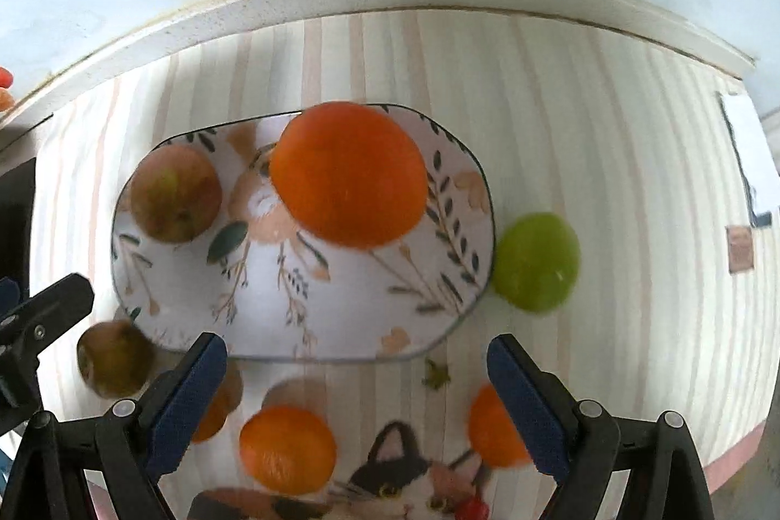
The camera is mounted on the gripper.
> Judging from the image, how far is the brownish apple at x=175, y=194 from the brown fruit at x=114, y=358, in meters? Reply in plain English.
As the crow flies, the brownish apple at x=175, y=194 to the brown fruit at x=114, y=358 is 0.133 m.
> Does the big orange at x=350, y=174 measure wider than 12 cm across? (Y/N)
N
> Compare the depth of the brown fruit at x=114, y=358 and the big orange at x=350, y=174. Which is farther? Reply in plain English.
Depth comparison of the brown fruit at x=114, y=358 and the big orange at x=350, y=174: the farther is the brown fruit.
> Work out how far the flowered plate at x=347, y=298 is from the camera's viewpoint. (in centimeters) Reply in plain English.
The distance between the lens and the flowered plate at x=347, y=298 is 21.3 cm.
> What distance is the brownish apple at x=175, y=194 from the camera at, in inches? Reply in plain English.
Measured from the camera, the brownish apple at x=175, y=194 is 7.0 in away.
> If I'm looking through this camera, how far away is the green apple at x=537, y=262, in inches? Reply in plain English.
The depth of the green apple at x=537, y=262 is 6.6 in.
